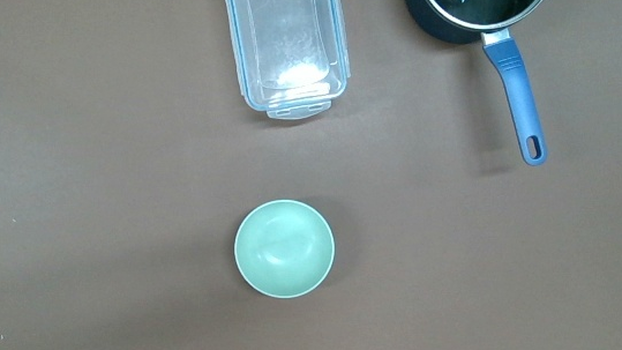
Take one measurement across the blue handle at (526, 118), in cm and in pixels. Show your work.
Real size ≈ 16.2 cm
Edge pixels: (498, 41), (542, 162)
Size in the image = √((542 − 498)² + (162 − 41)²) = 129 px
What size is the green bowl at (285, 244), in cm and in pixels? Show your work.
Real size ≈ 13.7 cm
Edge pixels: (234, 248), (334, 248)
Size in the image = 334 − 234 = 100 px
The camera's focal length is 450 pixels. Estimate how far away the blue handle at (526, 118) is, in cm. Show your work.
Depth = focal length × real size / size in the image = 450 × 16.2 / 129 = 56.5 cm
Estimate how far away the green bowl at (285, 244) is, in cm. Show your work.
Depth = focal length × real size / size in the image = 450 × 13.7 / 100 = 61.6 cm
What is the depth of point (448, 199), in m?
0.643
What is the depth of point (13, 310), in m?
0.655
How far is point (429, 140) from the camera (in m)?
0.636
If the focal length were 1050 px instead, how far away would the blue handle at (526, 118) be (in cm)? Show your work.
Depth = focal length × real size / size in the image = 1050 × 16.2 / 129 = 131.9 cm
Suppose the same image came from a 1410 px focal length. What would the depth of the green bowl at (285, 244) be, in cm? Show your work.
Depth = focal length × real size / size in the image = 1410 × 13.7 / 100 = 193.2 cm
